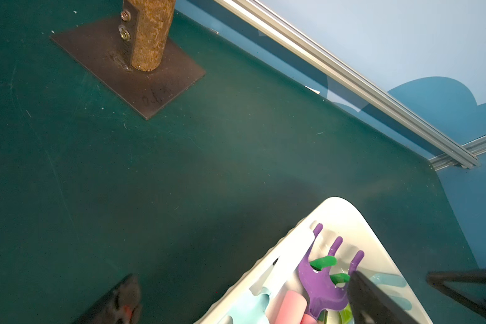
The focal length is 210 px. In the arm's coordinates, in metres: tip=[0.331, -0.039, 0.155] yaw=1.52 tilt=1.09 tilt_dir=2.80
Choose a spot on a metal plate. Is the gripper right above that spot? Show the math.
Metal plate: pixel (130, 73)
Where the gripper would land: (172, 280)
Offset right in the image ≈ -0.094 m
Offset up in the image ≈ 0.216 m
Image right, in the arm's axes = (cos(yaw), sin(yaw)) = (cos(1.52), sin(1.52)) = (0.051, 0.999)
Image up, in the arm's axes = (-sin(yaw), cos(yaw)) = (-0.999, 0.051)
Move = offset right × image right + offset up × image up = -0.094 × (0.051, 0.999) + 0.216 × (-0.999, 0.051) = (-0.221, -0.083) m
New position = tip + move = (0.331, -0.039) + (-0.221, -0.083) = (0.110, -0.122) m
Length of the move = √((-0.221)² + (-0.083)²) = 0.236 m
Lined up (within 0.02 m)? 0.236 ≥ 0.02, so no
